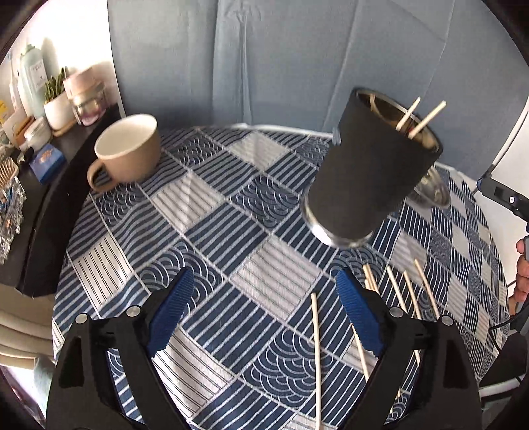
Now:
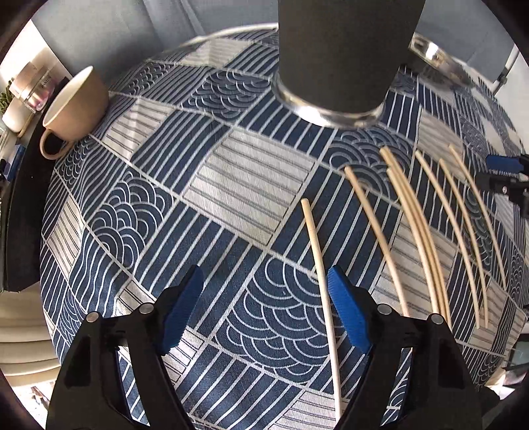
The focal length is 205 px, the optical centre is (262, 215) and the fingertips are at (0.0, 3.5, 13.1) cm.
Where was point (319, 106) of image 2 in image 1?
[330, 230]
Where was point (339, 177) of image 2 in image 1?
[334, 284]
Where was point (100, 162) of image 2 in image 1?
[150, 220]
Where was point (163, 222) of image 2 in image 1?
[213, 293]
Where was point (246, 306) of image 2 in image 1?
[267, 356]
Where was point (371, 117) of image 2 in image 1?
[362, 240]
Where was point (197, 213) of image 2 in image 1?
[240, 293]
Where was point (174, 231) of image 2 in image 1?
[222, 302]
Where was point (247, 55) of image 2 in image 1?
[284, 164]
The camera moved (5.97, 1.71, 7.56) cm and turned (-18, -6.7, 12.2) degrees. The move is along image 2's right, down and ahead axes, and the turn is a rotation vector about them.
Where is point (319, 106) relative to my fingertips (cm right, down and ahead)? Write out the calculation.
In image 1: (330, 230)
Lens distortion: too large to triangulate
Depth by eye ≈ 14.8 cm
Right of the camera ≈ 4.8 cm
Down from the camera ≈ -9.1 cm
Offset = (right, down, depth) − fingertips = (4.8, -9.1, 14.8) − (0.0, 3.5, 13.1) = (4.8, -12.6, 1.7) cm
Would the fingertips close on that exact spot? no
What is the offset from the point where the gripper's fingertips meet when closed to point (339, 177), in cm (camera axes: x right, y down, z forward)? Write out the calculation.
In image 1: (334, 284)
Lens distortion: too large to triangulate
Depth by eye ≈ 14.3 cm
Right of the camera ≈ 5.7 cm
Down from the camera ≈ -2.8 cm
Offset = (right, down, depth) − fingertips = (5.7, -2.8, 14.3) − (0.0, 3.5, 13.1) = (5.7, -6.3, 1.2) cm
Would the fingertips close on that exact spot? no
